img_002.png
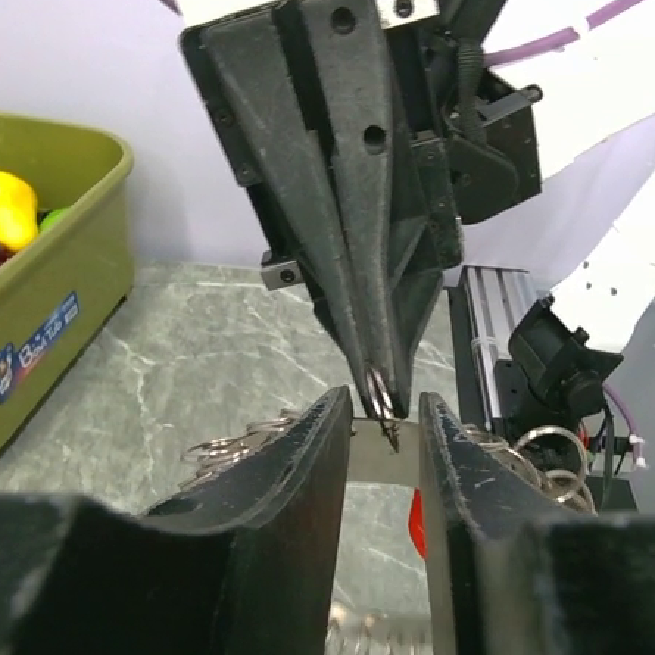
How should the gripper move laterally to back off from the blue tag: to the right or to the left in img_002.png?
right
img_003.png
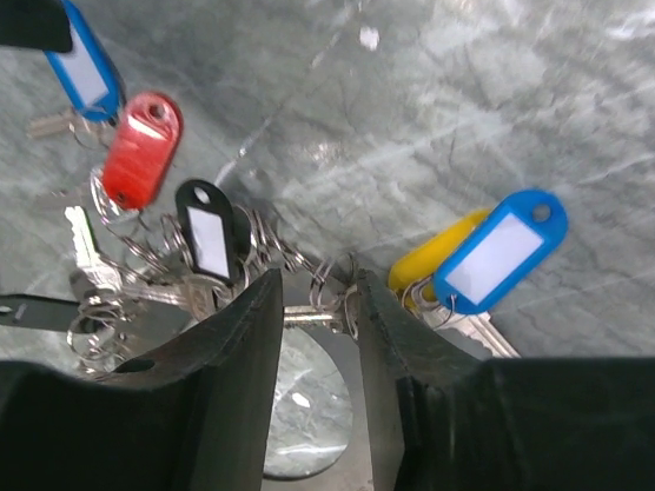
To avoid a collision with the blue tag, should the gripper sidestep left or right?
left
